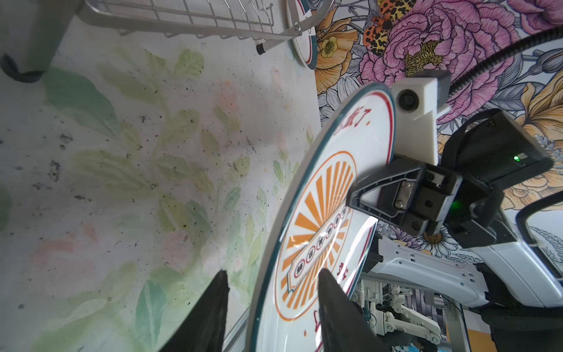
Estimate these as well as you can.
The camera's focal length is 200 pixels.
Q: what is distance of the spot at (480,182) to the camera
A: 8.7 in.
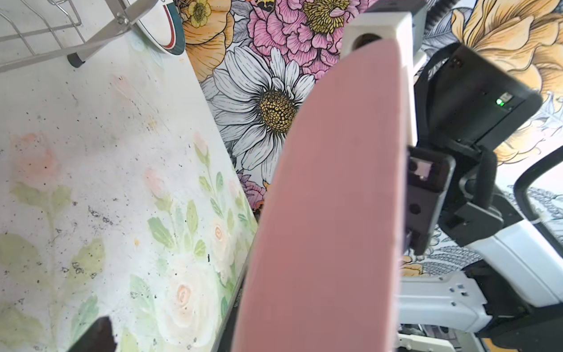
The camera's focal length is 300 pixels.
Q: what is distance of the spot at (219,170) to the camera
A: 23.6 in.
